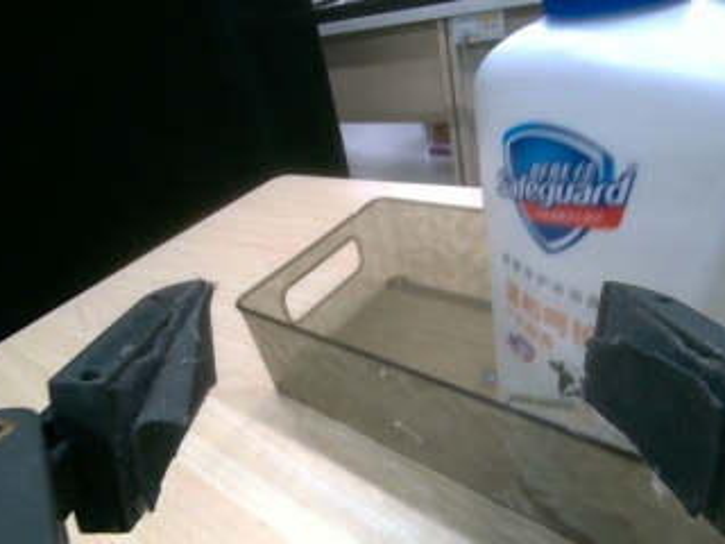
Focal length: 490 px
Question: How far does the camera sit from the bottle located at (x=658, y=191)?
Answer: around 122 mm

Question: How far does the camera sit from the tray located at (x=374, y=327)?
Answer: around 376 mm

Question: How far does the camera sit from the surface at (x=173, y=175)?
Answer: around 1401 mm

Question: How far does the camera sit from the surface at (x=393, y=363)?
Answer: around 228 mm

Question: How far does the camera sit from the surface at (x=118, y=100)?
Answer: around 1243 mm

